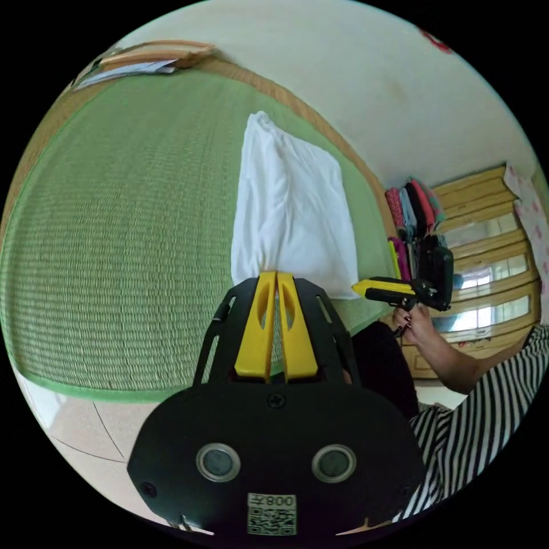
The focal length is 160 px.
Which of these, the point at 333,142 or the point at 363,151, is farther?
the point at 363,151

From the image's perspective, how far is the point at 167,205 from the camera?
0.488 ft

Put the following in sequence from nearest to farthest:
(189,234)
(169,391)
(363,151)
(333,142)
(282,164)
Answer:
(169,391) → (189,234) → (282,164) → (333,142) → (363,151)

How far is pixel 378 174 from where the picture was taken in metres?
1.05

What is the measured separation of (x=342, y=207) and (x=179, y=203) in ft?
1.27

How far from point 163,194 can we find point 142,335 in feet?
0.51

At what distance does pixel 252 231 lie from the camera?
0.691ft

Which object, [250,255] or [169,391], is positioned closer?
[169,391]

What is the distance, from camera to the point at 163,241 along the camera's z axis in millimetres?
143

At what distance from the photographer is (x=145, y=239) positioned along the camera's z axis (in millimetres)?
130

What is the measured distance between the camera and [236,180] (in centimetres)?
21.4

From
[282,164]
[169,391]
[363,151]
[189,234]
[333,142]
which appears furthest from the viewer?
[363,151]

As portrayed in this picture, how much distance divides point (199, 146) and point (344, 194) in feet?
1.31

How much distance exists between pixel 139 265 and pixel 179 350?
92 millimetres

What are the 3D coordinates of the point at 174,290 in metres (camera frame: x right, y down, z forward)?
(-0.101, 0.011, 0.142)

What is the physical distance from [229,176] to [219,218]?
0.263ft

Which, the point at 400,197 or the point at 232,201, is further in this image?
the point at 400,197

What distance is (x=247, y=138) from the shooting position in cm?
23.9

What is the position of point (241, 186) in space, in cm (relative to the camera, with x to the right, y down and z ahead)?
(-5.2, -13.9, 21.6)

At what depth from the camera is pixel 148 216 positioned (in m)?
0.13

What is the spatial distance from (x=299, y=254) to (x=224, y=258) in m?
0.12

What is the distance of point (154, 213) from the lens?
0.454 feet

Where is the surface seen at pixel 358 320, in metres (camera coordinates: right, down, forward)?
(0.192, 0.096, 0.342)
